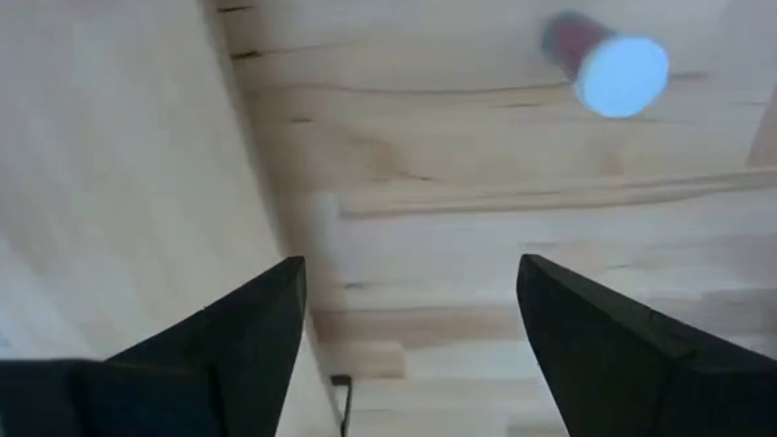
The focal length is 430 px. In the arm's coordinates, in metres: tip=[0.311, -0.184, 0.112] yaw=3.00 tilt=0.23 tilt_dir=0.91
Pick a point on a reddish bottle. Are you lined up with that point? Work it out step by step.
Reddish bottle: at (606, 68)
Spot straight below the gripper: (426, 105)
Offset right in the picture ≈ 0.056 m
Offset up in the picture ≈ 0.036 m
Picture right, in the arm's axes = (cos(yaw), sin(yaw)) = (cos(3.00), sin(3.00)) = (-0.990, 0.141)
Picture up, in the arm's axes = (-sin(yaw), cos(yaw)) = (-0.141, -0.990)
Move = offset right · picture right + offset up · picture up = 0.056 · (-0.990, 0.141) + 0.036 · (-0.141, -0.990) = (-0.061, -0.028) m
New position = tip + move = (0.311, -0.184) + (-0.061, -0.028) = (0.250, -0.212) m
Distance to move = √((-0.061)² + (-0.028)²) = 0.067 m
Lined up (within 0.02 m)? 0.067 ≥ 0.02, so no
